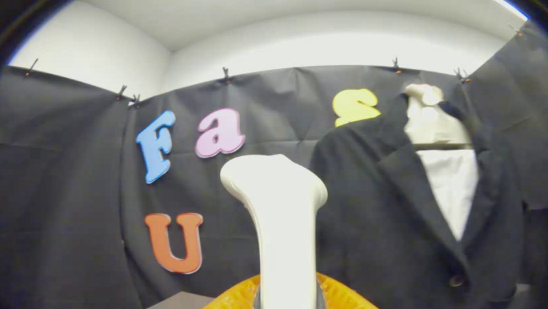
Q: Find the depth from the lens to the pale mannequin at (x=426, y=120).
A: 28.9 cm
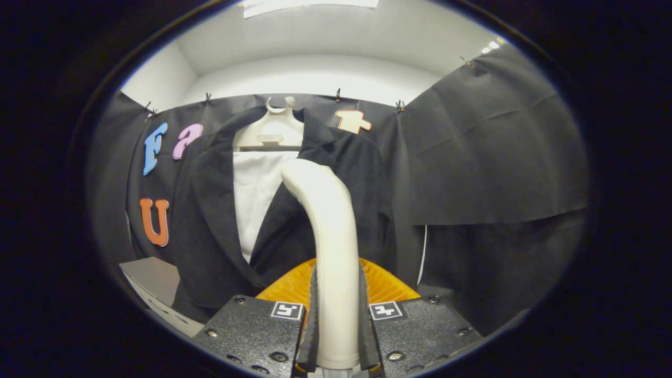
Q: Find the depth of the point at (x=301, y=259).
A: 19.8 cm
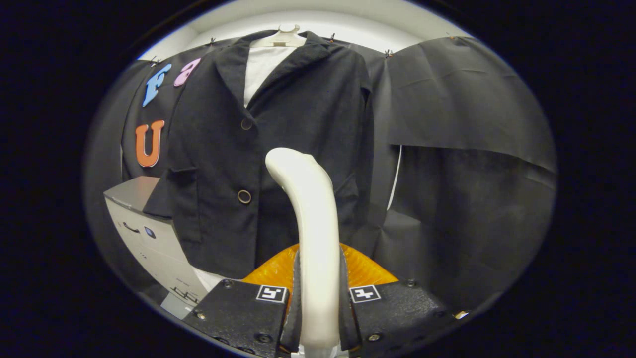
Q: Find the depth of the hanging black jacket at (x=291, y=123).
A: 22.7 cm
